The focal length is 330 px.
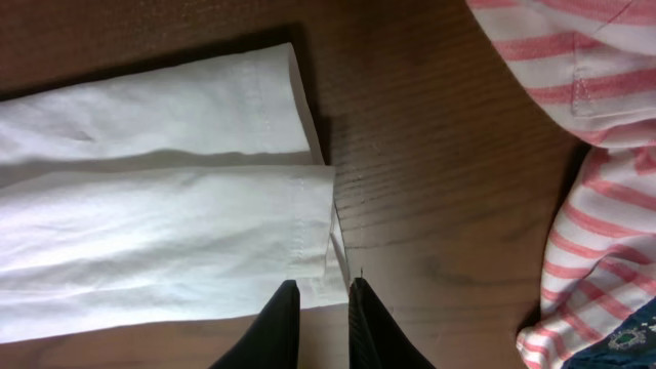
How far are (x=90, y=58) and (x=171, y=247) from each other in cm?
10.9

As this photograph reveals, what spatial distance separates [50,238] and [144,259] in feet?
0.17

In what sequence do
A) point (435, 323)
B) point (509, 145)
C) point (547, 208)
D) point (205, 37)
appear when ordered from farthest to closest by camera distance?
point (435, 323) > point (547, 208) > point (509, 145) > point (205, 37)

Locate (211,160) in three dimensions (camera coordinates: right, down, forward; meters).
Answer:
(-0.058, -0.012, 0.171)

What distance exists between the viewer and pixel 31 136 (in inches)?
6.37

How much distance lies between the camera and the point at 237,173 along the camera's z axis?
0.574 feet

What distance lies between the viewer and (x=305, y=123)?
162mm

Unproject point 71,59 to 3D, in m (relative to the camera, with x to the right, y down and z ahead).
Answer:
(-0.111, -0.054, 0.145)

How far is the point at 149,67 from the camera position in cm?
14.7

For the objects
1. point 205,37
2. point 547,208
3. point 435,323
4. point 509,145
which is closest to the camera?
point 205,37

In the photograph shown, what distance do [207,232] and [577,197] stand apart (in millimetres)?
202

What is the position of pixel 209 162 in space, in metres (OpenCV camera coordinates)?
(-0.059, -0.011, 0.171)

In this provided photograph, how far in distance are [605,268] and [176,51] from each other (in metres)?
0.27

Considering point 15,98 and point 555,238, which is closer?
point 15,98

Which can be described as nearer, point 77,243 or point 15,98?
point 15,98

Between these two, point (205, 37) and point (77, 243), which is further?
point (77, 243)

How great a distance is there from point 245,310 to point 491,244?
16.6 centimetres

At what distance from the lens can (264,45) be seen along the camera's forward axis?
0.472ft

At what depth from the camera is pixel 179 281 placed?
214 mm

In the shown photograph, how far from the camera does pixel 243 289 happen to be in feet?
0.71

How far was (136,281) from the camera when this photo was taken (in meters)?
0.21

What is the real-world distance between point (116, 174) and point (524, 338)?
28.8cm

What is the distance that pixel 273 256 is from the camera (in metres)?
0.20
